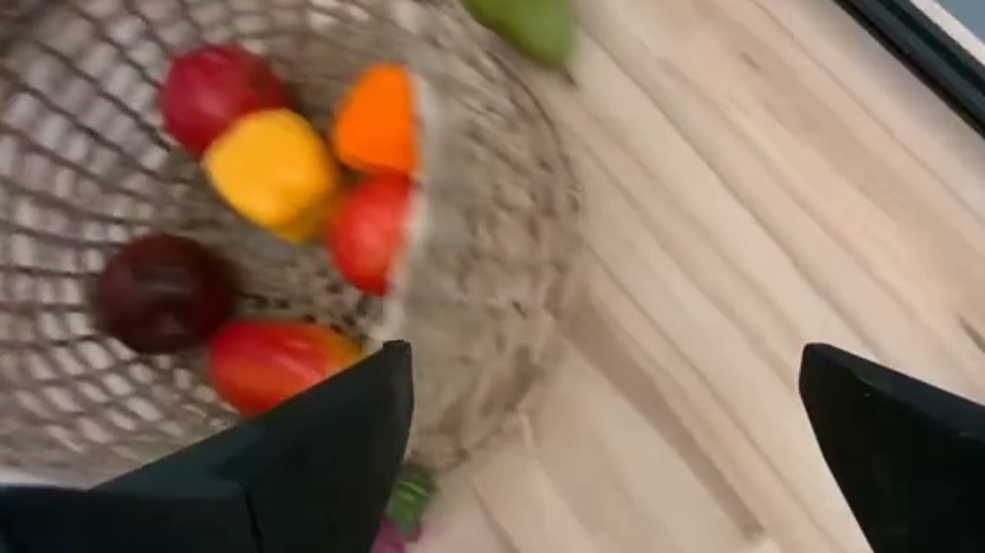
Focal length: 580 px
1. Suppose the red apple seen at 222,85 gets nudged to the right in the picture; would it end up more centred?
yes
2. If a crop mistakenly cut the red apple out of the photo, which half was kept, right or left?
right
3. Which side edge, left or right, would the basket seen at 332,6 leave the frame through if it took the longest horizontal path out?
right
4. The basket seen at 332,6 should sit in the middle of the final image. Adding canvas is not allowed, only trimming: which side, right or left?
right
